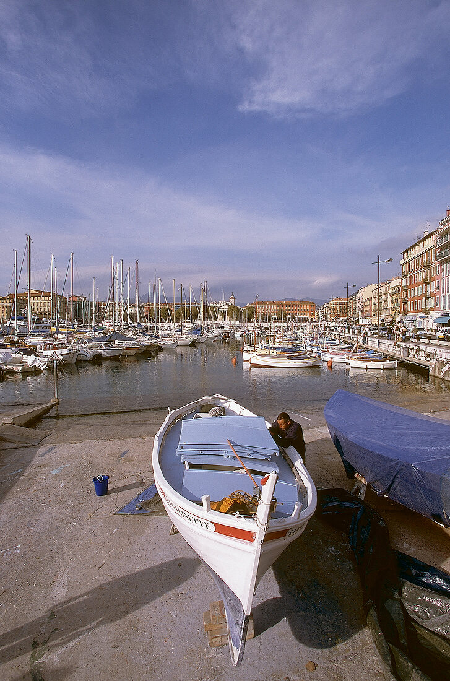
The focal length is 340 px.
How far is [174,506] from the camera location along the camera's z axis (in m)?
4.85

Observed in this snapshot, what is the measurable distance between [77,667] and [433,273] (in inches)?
2541

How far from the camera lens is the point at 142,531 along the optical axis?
20.2 ft

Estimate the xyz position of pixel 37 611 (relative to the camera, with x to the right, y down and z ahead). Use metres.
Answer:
(-2.46, 3.56, 4.46)

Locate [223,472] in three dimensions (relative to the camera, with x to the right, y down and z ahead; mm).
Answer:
(-21, 2236, 5781)

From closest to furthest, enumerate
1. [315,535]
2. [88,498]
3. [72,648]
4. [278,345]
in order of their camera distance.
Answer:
[72,648], [315,535], [88,498], [278,345]

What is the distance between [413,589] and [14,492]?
792cm

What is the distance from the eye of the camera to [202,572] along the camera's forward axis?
5.15 metres

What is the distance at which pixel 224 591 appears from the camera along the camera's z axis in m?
4.29

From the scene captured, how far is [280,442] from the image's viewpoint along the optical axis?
688 cm

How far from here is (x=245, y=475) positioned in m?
5.64

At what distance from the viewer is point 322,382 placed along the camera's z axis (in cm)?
3172

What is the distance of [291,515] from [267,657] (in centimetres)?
153

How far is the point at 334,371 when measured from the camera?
1521 inches

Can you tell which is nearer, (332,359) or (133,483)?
(133,483)

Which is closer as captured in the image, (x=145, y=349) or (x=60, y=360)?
(x=60, y=360)

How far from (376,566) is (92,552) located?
4361 millimetres

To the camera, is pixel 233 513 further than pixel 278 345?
No

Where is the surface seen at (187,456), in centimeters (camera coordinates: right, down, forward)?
(-65, 203, 596)

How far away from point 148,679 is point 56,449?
8.38 meters

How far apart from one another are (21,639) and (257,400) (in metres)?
20.2

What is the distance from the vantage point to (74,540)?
589cm

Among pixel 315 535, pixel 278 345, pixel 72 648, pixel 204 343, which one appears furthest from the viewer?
pixel 204 343
